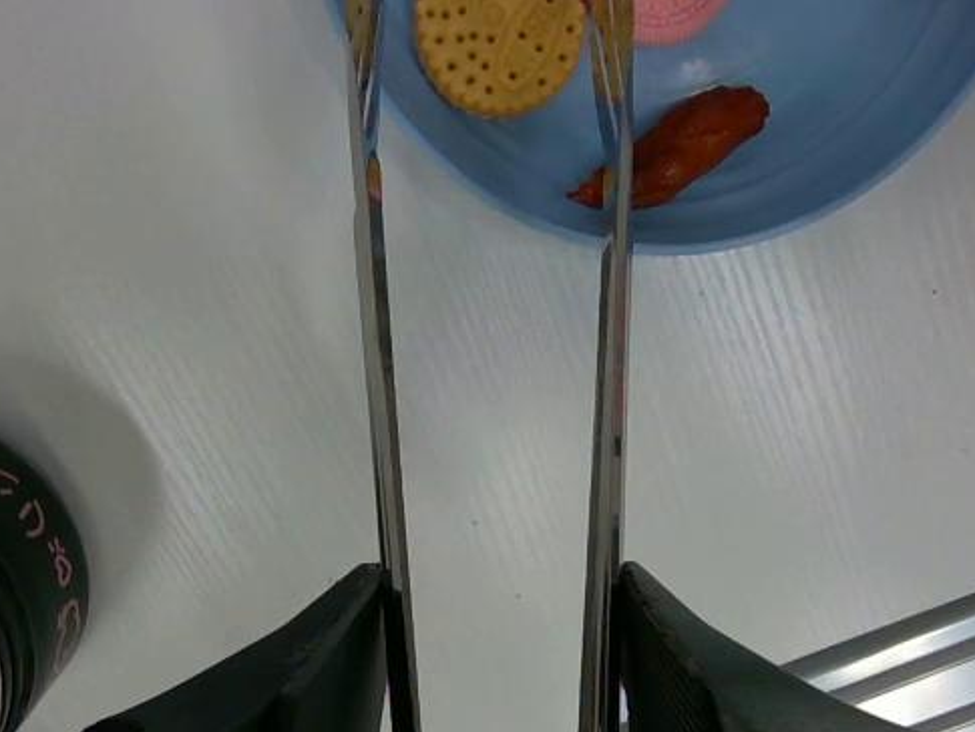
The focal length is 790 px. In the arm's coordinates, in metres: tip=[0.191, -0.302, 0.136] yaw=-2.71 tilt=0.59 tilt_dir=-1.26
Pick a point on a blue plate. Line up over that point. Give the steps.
Blue plate: at (859, 77)
Spot straight below the gripper: (474, 436)
Error right in the picture: about 0.114 m
Error up in the picture: about 0.108 m
Picture right, in the arm's axes = (cos(yaw), sin(yaw)) = (cos(-2.71), sin(-2.71)) = (-0.908, -0.418)
Picture up, in the arm's axes = (-sin(yaw), cos(yaw)) = (0.418, -0.908)
Move = error right * picture right + error up * picture up = 0.114 * (-0.908, -0.418) + 0.108 * (0.418, -0.908) = (-0.058, -0.146) m
Goal = tip + move = (0.191, -0.302) + (-0.058, -0.146) = (0.133, -0.448) m
Length of the move = sqrt((-0.058)^2 + (-0.146)^2) = 0.157 m
Already lined up (within 0.02 m)? 0.157 >= 0.02, so no
